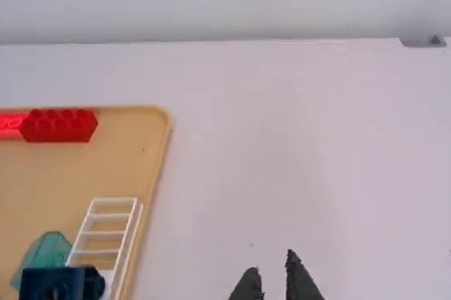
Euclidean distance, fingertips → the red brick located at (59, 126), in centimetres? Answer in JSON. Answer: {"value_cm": 33.0}
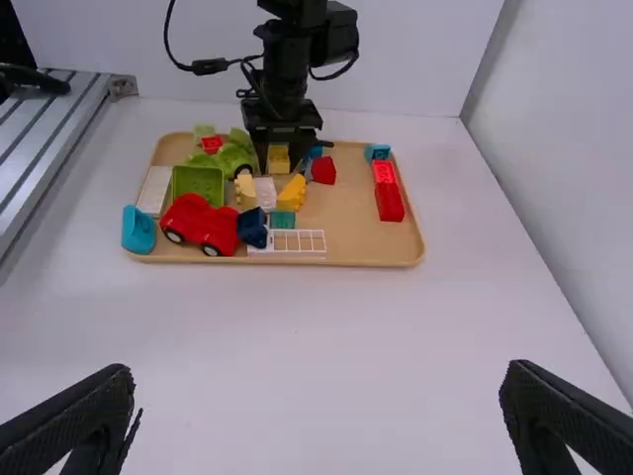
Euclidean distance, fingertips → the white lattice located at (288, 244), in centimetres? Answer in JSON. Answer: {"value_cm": 38.9}
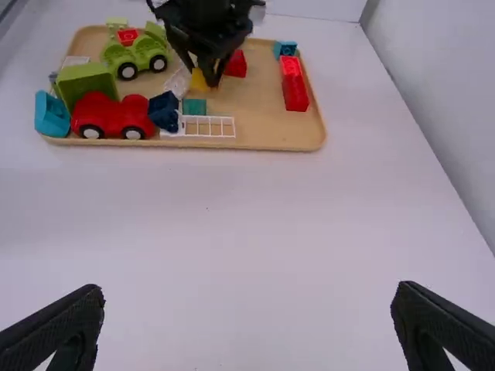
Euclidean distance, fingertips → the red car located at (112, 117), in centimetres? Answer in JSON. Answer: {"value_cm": 33.5}
